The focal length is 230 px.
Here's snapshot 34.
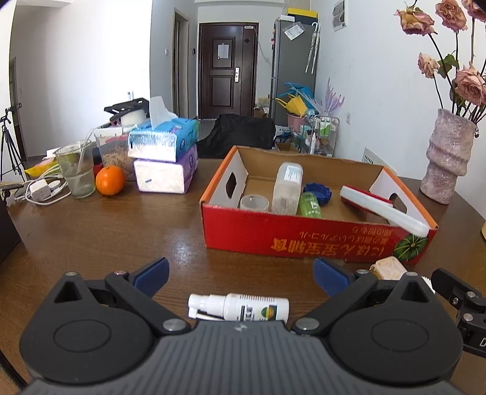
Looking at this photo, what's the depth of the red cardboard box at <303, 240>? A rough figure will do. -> 26 cm
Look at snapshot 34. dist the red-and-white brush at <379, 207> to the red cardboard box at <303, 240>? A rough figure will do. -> 13 cm
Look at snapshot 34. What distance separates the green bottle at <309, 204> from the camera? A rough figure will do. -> 34 cm
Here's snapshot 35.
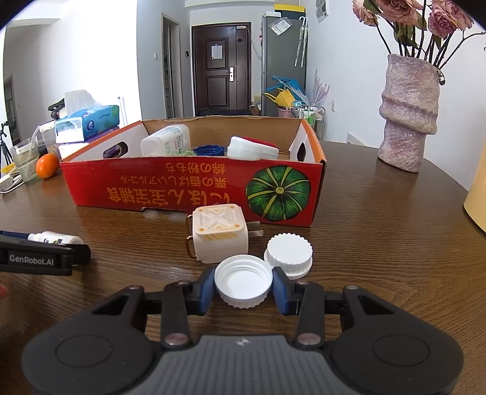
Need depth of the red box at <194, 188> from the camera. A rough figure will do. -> 21 cm
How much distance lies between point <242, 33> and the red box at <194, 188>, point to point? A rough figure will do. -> 462 cm
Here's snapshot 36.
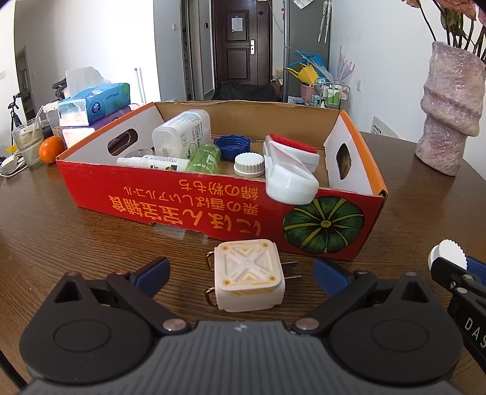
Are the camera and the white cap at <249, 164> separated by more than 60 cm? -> no
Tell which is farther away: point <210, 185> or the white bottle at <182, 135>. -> the white bottle at <182, 135>
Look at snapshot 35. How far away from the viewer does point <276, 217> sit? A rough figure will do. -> 22 cm
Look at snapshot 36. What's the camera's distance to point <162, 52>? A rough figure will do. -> 216 cm
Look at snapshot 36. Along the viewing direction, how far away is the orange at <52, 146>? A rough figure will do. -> 34 cm
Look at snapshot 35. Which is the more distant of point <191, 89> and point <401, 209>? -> point <191, 89>
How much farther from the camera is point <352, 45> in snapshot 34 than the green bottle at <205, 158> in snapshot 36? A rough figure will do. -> 113 cm
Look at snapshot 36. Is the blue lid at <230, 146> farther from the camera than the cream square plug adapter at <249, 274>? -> yes
